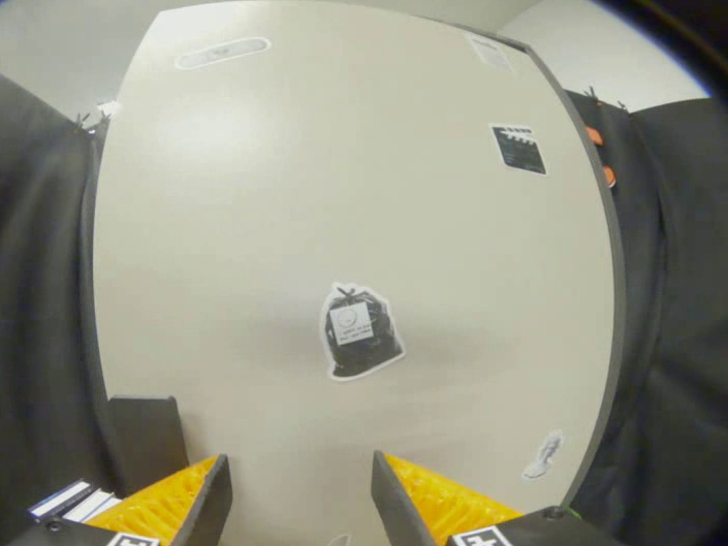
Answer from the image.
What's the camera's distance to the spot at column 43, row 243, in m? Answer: Around 0.584 meters.
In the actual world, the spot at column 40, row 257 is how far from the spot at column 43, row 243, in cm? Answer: Best guess: 4.7 centimeters.
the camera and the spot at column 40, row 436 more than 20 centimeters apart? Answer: Yes.
